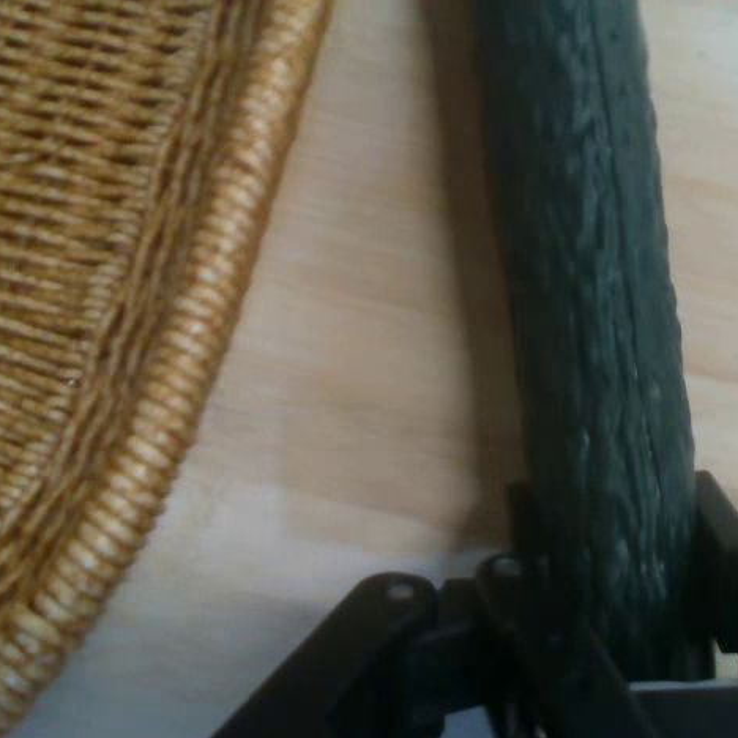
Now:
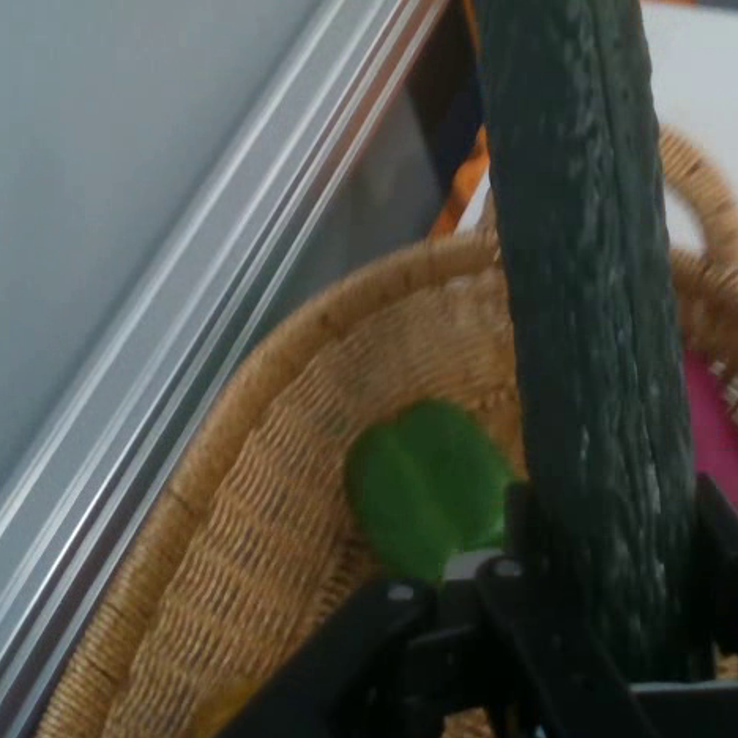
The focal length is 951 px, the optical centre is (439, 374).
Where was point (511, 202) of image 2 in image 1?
moved
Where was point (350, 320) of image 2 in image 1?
out of view
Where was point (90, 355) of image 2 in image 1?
out of view
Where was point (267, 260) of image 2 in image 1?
out of view
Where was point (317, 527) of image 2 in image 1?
out of view
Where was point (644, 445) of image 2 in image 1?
moved
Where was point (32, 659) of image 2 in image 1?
out of view
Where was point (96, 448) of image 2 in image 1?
out of view
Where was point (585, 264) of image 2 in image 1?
moved
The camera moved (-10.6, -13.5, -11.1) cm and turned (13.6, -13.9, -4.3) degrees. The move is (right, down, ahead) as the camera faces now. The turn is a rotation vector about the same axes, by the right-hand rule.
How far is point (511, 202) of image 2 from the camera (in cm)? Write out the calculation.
Same point in image 1: it moved, so can't triangulate
Estimated depth ~ 15.0 cm
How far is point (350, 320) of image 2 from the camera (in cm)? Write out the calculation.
Same point in image 1: out of view, so can't triangulate
Estimated depth ~ 40.4 cm
